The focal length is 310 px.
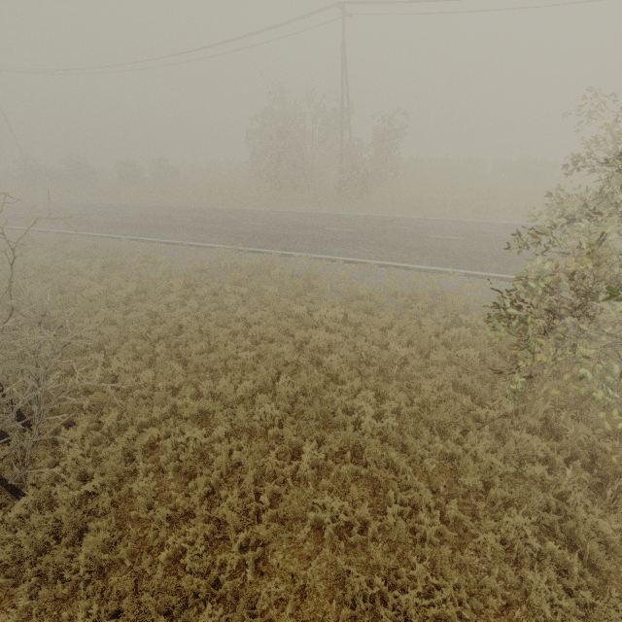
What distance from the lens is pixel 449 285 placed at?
500 inches

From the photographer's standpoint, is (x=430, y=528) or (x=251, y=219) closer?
(x=430, y=528)

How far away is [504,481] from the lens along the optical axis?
20.6 feet

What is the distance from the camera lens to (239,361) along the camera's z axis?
9273 millimetres

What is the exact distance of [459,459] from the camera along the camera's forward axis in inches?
263

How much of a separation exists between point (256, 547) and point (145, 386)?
564 centimetres

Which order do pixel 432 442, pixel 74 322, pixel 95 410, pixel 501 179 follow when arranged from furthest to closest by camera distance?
1. pixel 501 179
2. pixel 74 322
3. pixel 95 410
4. pixel 432 442

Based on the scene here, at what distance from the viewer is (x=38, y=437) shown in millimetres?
5773

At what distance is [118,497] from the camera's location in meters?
6.42

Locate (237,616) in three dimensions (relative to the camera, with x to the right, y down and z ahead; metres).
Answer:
(-1.11, 4.61, 4.70)

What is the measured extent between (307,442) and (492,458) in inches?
146

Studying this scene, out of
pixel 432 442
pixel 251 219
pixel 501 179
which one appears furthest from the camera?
pixel 501 179

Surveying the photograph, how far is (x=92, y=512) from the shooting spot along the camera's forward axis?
20.8 feet

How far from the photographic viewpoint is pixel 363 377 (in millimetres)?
8953

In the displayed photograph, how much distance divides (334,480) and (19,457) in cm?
682

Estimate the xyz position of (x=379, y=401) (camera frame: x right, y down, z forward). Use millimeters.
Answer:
(1812, 2404, 8227)

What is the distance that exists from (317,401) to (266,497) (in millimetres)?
2226

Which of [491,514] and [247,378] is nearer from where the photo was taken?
[491,514]

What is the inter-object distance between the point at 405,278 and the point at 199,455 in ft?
34.0

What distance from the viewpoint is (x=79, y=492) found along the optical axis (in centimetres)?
638

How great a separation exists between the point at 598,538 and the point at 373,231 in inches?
592

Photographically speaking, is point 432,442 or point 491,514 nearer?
point 491,514
